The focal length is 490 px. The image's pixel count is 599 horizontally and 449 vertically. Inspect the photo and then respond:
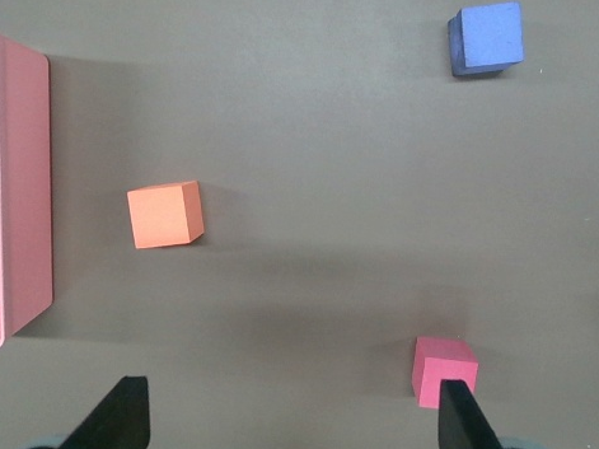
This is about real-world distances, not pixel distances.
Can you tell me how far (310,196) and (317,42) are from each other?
0.174m

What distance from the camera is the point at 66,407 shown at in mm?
643

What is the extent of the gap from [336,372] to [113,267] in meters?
0.298

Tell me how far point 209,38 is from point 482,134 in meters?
0.329

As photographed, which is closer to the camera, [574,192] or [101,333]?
[574,192]

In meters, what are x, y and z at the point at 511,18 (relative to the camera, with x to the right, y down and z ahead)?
(0.211, -0.205, 0.469)

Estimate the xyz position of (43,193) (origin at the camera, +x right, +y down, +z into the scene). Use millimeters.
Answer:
(-293, -36, 580)

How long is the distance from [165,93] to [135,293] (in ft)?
0.792

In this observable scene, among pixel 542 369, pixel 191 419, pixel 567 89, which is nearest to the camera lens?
pixel 567 89

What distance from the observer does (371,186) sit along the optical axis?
22.33 inches

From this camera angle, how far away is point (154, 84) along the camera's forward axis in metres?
0.567

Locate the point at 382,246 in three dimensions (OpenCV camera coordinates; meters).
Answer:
(0.098, 0.025, 0.578)

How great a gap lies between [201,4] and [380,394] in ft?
1.660

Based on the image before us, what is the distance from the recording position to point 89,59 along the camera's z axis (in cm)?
56.8

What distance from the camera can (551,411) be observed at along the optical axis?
0.596 m

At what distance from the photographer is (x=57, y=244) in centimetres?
60.8

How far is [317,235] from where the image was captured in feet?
1.909

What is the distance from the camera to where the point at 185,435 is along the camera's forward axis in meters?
0.638

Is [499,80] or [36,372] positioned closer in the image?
[499,80]

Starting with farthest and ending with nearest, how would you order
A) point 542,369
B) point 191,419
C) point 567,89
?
point 191,419 → point 542,369 → point 567,89

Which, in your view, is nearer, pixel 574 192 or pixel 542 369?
pixel 574 192

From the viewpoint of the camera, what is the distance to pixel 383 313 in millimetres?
592

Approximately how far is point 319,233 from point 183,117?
20.6cm
